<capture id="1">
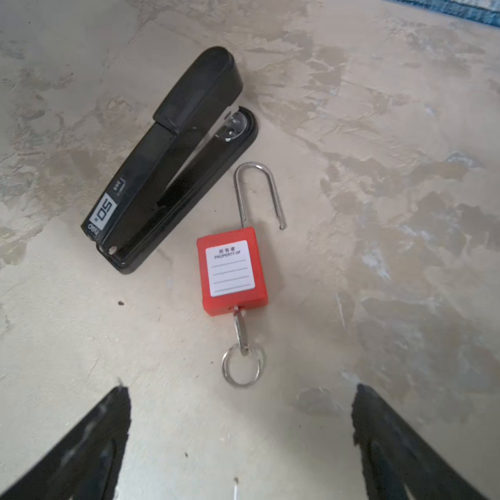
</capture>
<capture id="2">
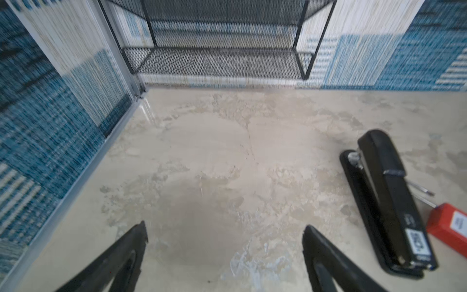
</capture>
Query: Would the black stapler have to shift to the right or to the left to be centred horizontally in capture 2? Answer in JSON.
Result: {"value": "left"}
